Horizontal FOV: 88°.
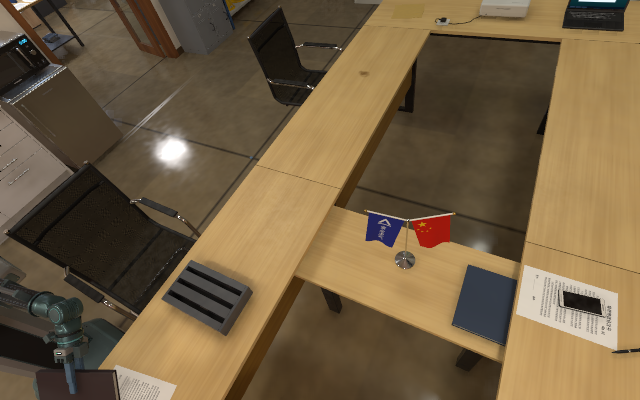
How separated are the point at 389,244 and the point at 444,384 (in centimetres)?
93.6

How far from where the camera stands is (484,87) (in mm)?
3115

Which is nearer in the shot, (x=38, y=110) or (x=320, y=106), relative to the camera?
(x=320, y=106)

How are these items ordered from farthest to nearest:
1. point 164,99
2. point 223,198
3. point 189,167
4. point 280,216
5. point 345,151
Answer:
1. point 164,99
2. point 189,167
3. point 223,198
4. point 345,151
5. point 280,216

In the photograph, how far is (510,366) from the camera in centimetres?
110.3

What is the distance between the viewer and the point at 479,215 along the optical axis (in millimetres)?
2308

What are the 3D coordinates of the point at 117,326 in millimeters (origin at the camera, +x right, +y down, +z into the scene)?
(-1378, 861, 2254)

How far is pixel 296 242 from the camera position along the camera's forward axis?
60.51 inches

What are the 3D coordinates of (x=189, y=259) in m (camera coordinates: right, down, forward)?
(-0.622, 0.284, 1.579)

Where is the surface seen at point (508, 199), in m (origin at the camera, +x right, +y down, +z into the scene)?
(1.336, -0.004, 2.346)

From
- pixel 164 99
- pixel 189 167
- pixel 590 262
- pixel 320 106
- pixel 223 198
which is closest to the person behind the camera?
pixel 590 262

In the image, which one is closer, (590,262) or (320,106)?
(590,262)

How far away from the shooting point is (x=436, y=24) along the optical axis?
8.170ft

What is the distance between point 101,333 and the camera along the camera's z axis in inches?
77.12

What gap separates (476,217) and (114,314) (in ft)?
8.574

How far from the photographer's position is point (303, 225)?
1.588 meters

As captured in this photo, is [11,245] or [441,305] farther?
[11,245]

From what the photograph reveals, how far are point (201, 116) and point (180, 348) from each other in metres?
2.821

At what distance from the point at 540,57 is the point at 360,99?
2.347 meters

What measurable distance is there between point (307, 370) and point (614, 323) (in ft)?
4.688

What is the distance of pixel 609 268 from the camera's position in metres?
1.239

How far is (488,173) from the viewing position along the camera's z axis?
8.238 ft

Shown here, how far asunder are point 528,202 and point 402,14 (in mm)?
1751
